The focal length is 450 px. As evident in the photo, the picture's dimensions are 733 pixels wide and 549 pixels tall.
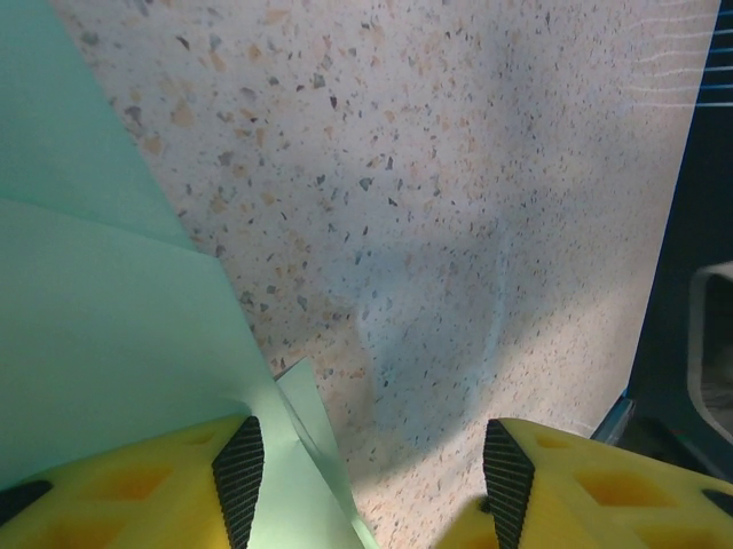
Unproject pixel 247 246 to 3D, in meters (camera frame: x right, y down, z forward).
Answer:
(-0.023, -0.005, 0.088)

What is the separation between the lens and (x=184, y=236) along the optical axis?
77 mm

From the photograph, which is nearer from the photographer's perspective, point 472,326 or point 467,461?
point 472,326

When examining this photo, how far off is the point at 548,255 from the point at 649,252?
0.958ft

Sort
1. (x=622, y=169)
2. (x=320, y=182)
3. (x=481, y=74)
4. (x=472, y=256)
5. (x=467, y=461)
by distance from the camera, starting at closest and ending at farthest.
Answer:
(x=320, y=182)
(x=481, y=74)
(x=472, y=256)
(x=467, y=461)
(x=622, y=169)

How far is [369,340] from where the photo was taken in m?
0.124

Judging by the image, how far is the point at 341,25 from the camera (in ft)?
0.304

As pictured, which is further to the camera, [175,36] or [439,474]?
[439,474]

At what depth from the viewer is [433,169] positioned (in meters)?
0.129

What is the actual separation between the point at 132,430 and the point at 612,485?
0.080 m

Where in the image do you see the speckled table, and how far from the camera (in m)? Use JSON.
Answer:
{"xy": [458, 172], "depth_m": 0.139}

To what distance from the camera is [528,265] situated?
0.657ft

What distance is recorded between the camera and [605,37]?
21.1 cm

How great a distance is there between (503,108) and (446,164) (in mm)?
38

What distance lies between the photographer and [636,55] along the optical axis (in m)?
0.256

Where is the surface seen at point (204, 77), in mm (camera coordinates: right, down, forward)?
(-27, -33, 74)

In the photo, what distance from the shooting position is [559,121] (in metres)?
0.191
